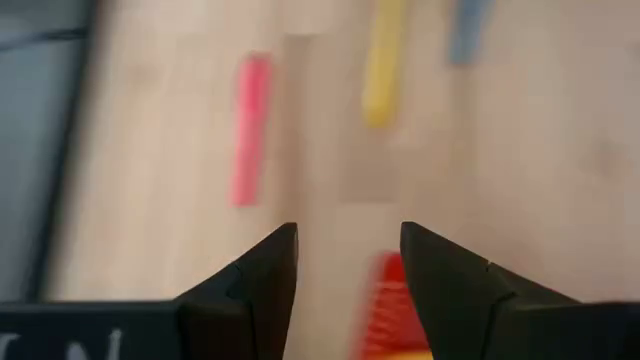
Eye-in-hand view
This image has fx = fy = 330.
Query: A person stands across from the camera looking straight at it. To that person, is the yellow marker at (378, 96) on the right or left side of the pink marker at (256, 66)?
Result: left
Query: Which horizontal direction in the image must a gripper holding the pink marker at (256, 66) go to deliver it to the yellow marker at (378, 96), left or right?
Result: right
